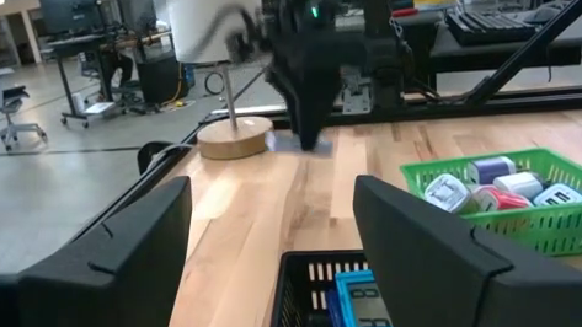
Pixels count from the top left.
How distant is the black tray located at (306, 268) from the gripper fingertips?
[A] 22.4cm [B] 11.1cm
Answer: [A] 22.4cm
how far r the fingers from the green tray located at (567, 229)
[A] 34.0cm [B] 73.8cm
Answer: [A] 34.0cm
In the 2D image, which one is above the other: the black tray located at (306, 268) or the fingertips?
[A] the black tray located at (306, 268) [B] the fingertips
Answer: [B] the fingertips
